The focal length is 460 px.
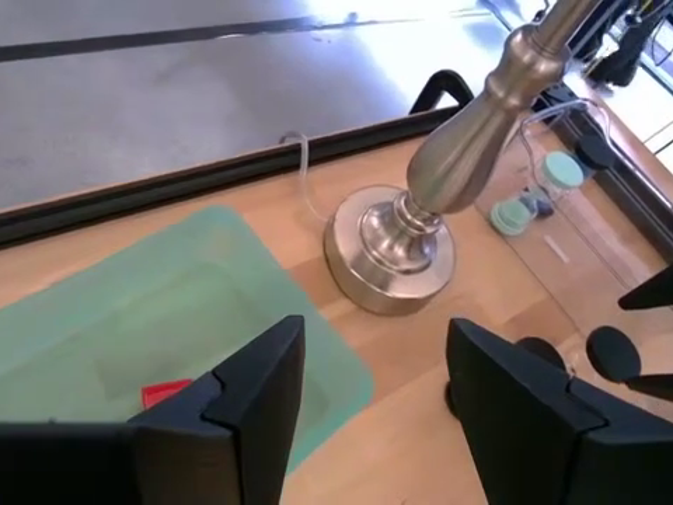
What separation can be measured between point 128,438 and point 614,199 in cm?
73.2

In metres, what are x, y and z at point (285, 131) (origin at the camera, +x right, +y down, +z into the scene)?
(-0.188, -0.443, 1.663)

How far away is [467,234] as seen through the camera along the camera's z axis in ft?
1.69

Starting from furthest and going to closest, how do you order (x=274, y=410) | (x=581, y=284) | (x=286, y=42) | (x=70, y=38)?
(x=286, y=42) > (x=70, y=38) > (x=581, y=284) > (x=274, y=410)

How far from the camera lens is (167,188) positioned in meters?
0.40

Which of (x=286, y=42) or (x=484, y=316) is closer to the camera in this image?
(x=484, y=316)

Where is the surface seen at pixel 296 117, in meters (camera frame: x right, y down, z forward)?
(-0.152, -0.512, 1.723)

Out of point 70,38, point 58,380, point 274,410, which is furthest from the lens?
point 70,38

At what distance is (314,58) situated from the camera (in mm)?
1940

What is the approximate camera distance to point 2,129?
1.31 meters

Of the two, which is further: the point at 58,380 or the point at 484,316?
the point at 484,316

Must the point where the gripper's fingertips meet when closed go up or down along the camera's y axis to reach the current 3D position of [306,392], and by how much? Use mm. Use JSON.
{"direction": "down", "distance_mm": 92}

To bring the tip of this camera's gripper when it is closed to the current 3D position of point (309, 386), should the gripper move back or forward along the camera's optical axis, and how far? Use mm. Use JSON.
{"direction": "forward", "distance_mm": 258}

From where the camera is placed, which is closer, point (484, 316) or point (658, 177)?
point (484, 316)

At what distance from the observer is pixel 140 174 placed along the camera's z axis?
1.37 meters

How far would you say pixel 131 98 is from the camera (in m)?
1.51

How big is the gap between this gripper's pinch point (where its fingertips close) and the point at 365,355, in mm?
300

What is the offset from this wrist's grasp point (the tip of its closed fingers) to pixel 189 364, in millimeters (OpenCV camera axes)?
(-122, 66, 238)

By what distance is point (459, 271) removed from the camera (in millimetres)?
483

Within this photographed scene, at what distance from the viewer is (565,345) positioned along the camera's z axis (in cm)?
47.8

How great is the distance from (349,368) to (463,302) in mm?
149

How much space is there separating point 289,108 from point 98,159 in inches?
27.88

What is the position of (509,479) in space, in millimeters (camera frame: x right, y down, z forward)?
(29, 38, 75)

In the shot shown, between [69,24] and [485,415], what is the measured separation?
1988mm

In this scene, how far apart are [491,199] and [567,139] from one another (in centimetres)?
21.2

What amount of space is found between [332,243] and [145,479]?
0.38 meters

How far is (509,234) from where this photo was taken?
0.53 m
